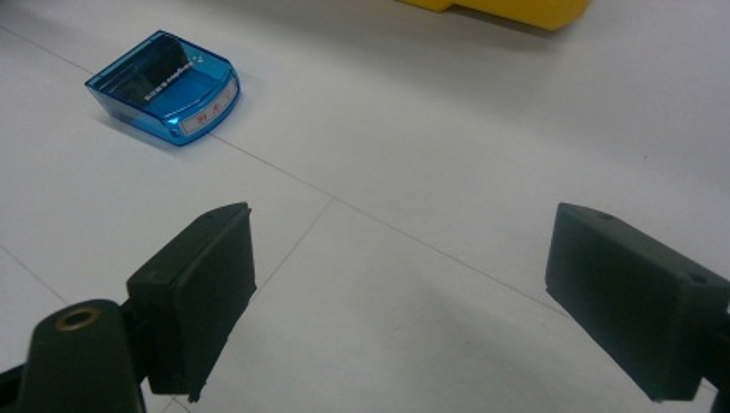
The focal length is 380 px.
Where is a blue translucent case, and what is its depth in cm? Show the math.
Pixel: (167, 90)
Opposite edges: (114, 62), (225, 113)
Size in the image = sqrt((225 - 114)^2 + (113 - 62)^2) = 122 px
True size: about 6.2 cm
Depth = focal length * true size / size in the image = 380 * 6.2 / 122 = 19.3 cm
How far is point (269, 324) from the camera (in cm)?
13.4
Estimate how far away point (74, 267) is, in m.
0.150
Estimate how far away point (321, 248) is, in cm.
14.9
